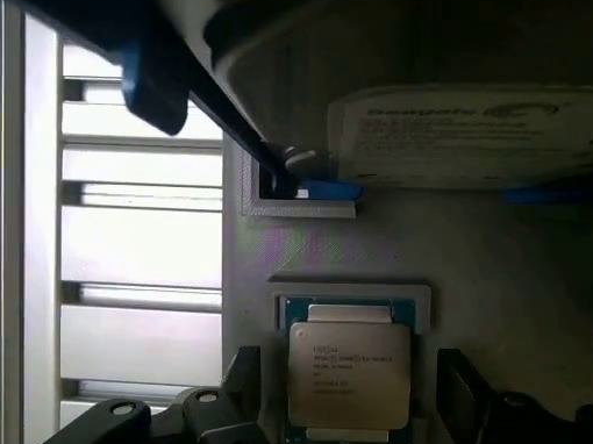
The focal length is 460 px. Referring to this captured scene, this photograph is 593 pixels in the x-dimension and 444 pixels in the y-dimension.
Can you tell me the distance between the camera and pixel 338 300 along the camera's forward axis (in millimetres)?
159

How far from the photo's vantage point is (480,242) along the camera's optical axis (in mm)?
163

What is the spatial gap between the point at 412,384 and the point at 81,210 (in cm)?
14.3

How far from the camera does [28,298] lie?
0.186m

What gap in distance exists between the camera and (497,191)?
6.38 inches

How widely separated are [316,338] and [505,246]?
75 millimetres

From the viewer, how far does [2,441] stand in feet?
0.615

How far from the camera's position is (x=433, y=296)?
0.165 m

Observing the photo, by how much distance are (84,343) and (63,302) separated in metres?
0.019

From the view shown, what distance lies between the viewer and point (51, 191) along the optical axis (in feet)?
0.602

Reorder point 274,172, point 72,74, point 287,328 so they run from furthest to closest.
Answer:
point 72,74
point 287,328
point 274,172

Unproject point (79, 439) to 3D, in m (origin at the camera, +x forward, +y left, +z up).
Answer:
(0.084, 0.040, -0.040)

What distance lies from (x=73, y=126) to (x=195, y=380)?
0.111 m

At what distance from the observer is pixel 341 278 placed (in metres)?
0.167

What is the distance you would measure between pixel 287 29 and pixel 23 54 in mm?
191

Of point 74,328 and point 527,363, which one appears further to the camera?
point 74,328

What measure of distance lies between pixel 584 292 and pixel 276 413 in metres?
0.121

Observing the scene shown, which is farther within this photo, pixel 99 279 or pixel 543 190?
pixel 99 279

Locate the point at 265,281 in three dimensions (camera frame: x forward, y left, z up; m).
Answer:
(0.170, 0.011, -0.022)

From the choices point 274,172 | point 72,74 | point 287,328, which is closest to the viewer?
point 274,172

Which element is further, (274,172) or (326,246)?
(326,246)

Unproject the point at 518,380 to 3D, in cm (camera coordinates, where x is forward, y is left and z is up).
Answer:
(16.4, -8.2, -5.8)

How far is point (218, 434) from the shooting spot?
0.284 feet
